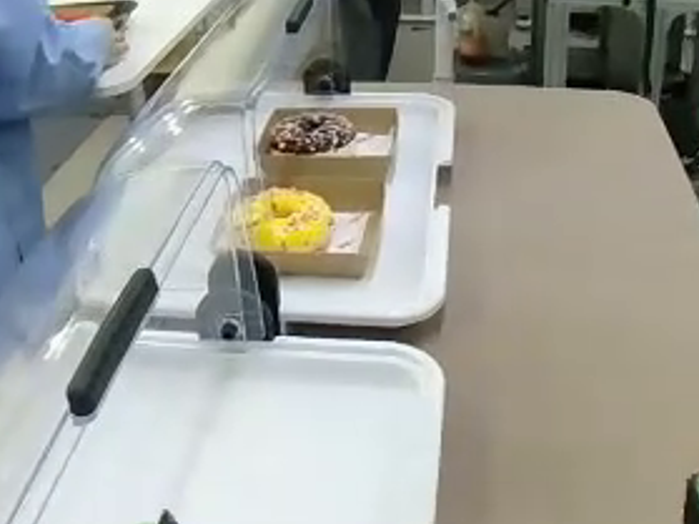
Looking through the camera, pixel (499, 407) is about 0.63 metres away.
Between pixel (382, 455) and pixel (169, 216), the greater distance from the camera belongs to pixel (382, 455).
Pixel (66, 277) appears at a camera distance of 0.47 metres.
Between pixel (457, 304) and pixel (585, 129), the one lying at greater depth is pixel (585, 129).
